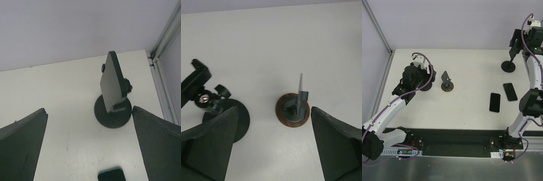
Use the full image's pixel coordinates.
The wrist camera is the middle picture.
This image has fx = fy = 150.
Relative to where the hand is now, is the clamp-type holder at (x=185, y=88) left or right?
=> Left
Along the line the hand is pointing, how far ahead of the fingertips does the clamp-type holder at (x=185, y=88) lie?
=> 0.046 meters
